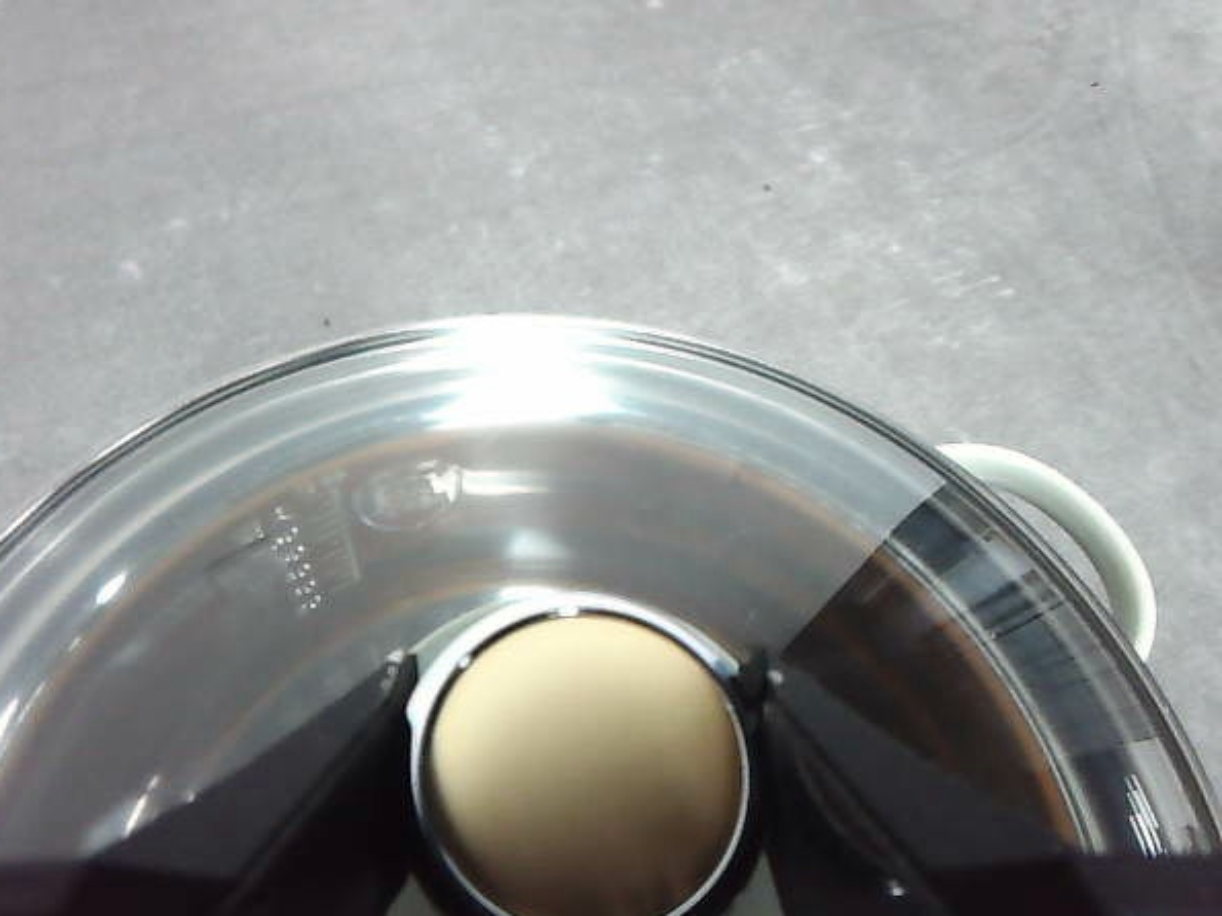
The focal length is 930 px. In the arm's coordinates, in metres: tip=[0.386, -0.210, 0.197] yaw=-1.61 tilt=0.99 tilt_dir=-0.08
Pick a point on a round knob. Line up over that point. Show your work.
Round knob: at (584, 771)
Where the gripper would land: (579, 682)
Gap right in the image: about 0.000 m
Gap up in the image: about -0.019 m
Image right, in the arm's axes = (cos(yaw), sin(yaw)) = (cos(-1.61), sin(-1.61)) = (-0.039, -0.999)
Image up, in the arm's axes = (-sin(yaw), cos(yaw)) = (0.999, -0.039)
Move = gap right * image right + gap up * image up = 0.000 * (-0.039, -0.999) + (-0.019) * (0.999, -0.039) = (-0.019, 0.001) m
Goal = tip + move = (0.386, -0.210) + (-0.019, 0.001) = (0.367, -0.209) m
Distance to move = sqrt((-0.019)^2 + 0.001^2) = 0.019 m
Lined up already (within 0.02 m)? 0.019 < 0.02, so yes
